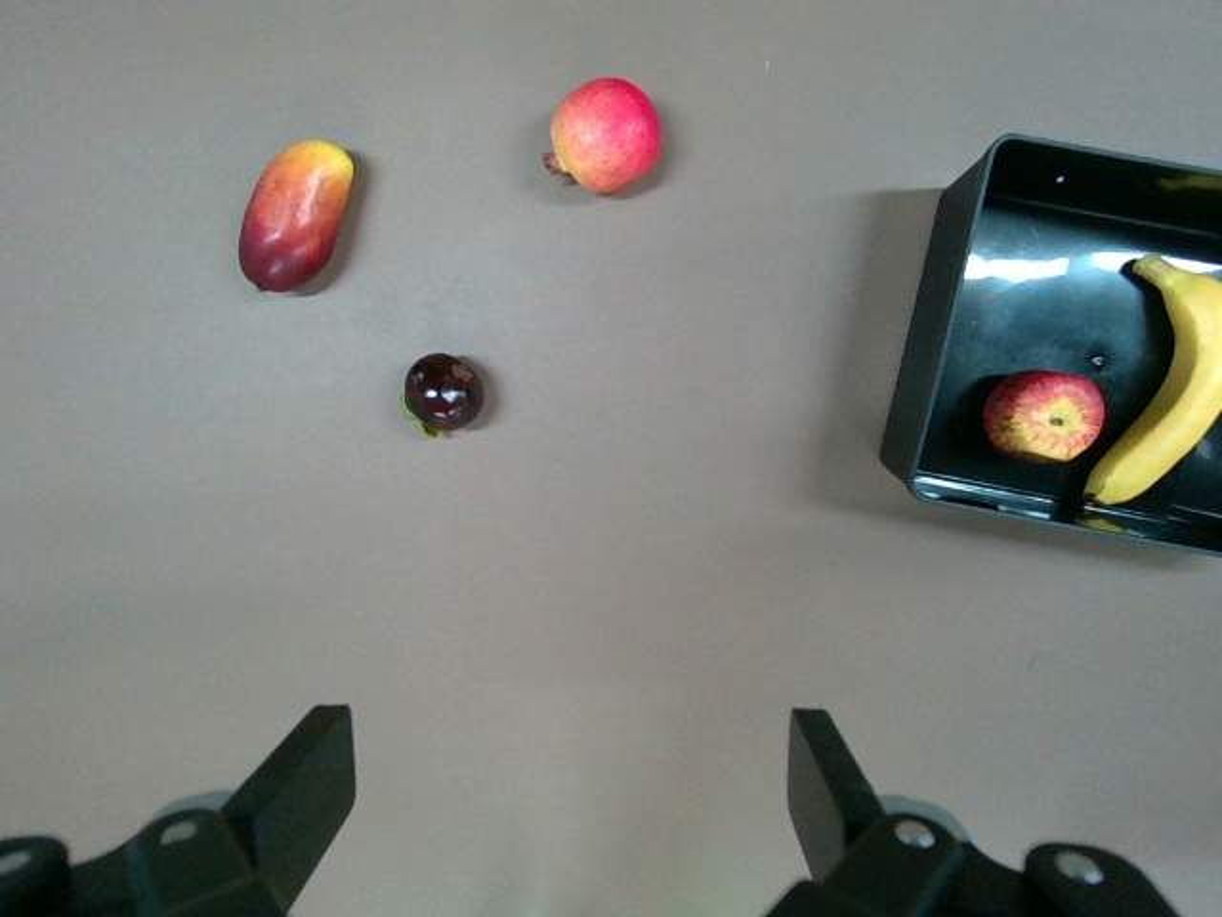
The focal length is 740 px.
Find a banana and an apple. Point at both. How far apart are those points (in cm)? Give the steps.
Banana: pixel (1175, 411), depth ≈ 53.8 cm
Apple: pixel (1043, 417), depth ≈ 52.2 cm
Difference in the image plane ≈ 10.7 cm
Depth difference = 53.8 - 52.2 = 1.6 cm
Straight-line distance = √(difference in the image plane² + depth difference²) = √(10.7² + 1.6²) = 10.8 cm
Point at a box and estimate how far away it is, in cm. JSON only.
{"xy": [930, 325], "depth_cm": 52.8}
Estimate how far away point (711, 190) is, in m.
0.574
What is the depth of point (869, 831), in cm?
10.8
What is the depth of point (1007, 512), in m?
0.557
